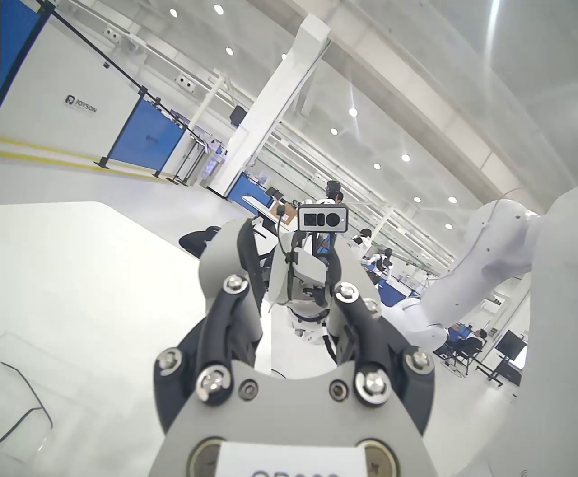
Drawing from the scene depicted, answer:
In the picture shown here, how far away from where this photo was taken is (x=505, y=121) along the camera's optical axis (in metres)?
3.119

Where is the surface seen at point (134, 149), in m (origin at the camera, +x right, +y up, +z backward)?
(-2.162, 1.223, -2.843)

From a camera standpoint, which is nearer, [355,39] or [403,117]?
[355,39]

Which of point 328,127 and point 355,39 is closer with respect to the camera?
point 355,39

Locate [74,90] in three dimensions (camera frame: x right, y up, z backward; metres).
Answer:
(-1.952, 1.323, -1.742)

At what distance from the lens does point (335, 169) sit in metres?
5.681

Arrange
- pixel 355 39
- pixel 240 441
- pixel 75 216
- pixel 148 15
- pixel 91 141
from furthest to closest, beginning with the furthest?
pixel 148 15, pixel 355 39, pixel 91 141, pixel 75 216, pixel 240 441

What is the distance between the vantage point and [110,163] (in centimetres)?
270.1

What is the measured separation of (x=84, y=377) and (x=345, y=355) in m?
0.319

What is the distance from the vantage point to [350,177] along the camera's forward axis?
18.665 feet

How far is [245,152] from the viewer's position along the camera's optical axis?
4059mm

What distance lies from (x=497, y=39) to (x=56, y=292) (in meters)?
4.466

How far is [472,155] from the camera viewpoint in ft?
12.212

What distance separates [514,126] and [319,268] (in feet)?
15.951

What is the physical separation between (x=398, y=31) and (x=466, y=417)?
5170 mm

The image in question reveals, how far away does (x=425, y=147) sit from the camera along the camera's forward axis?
4.417 metres

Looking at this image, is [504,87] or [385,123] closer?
[504,87]

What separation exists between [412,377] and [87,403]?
31.8 centimetres

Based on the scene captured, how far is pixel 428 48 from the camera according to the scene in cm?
293.4

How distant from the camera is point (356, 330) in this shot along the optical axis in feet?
0.242

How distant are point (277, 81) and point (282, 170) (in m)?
2.254

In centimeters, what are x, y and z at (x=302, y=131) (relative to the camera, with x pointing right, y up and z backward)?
(24.7, 266.4, -530.3)

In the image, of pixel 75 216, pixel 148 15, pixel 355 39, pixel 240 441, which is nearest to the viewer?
pixel 240 441
